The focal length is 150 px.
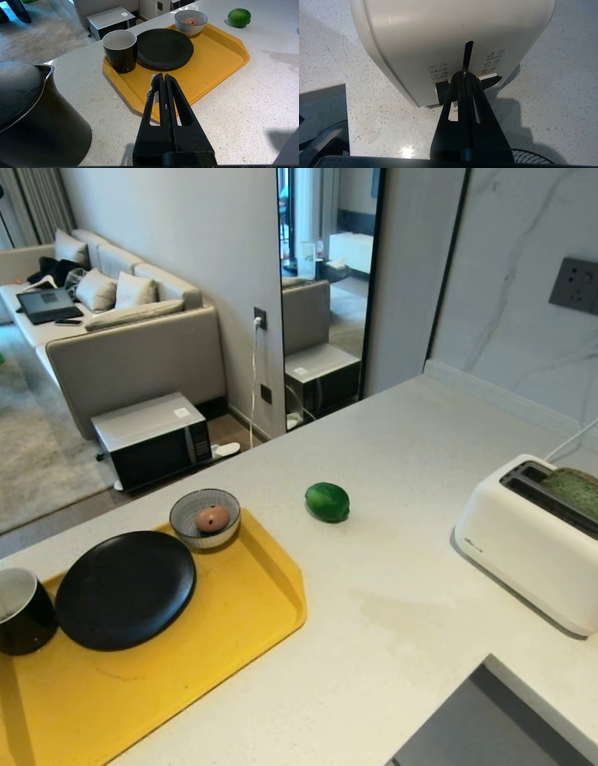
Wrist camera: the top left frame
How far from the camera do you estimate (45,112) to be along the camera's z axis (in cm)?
20.2

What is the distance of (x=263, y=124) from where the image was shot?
351mm

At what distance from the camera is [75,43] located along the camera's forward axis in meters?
1.918

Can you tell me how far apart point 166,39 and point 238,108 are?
315 mm

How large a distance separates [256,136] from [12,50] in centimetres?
249.7

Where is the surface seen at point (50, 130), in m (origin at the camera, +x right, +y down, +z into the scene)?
(-0.143, 0.066, 0.218)

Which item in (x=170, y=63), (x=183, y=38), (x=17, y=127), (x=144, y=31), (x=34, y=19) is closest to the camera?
(x=17, y=127)

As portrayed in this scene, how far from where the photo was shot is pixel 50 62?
1.605 ft

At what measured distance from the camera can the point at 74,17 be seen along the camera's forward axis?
2013 millimetres

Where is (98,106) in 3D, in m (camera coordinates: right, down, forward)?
(-0.129, 0.055, 0.386)

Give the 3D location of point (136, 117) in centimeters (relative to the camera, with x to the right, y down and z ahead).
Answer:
(-3.0, 7.8, 36.6)

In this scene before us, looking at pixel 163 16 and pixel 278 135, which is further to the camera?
pixel 163 16

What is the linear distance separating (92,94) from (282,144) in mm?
461

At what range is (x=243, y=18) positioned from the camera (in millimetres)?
573

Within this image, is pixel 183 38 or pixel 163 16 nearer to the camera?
pixel 183 38

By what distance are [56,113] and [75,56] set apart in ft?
1.087

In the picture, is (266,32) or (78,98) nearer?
(78,98)

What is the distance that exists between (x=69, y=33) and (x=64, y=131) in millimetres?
2176

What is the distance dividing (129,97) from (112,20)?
163.8 cm

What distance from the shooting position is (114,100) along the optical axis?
398mm

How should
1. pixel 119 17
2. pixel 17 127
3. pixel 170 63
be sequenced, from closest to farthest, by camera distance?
pixel 17 127 → pixel 170 63 → pixel 119 17

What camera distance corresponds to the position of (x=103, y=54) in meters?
0.510

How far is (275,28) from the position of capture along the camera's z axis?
0.606m
